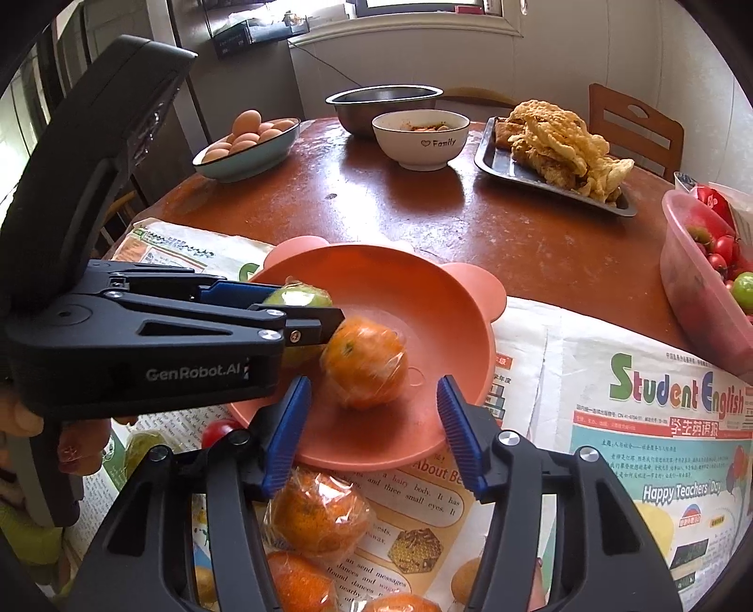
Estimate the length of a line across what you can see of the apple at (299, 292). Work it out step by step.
Actual size ≈ 3.0 cm
Opposite edges: (273, 292), (328, 294)
Apparent size = √((328 - 273)² + (294 - 292)²) = 55 px
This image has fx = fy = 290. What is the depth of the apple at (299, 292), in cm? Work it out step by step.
Depth = focal length × actual size / apparent size = 290 × 3.0 / 55 = 15.8 cm
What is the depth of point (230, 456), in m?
0.066
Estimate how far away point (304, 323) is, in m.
0.118
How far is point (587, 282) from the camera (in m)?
0.177
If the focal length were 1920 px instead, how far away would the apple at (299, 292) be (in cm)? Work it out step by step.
Depth = focal length × actual size / apparent size = 1920 × 3.0 / 55 = 104.7 cm
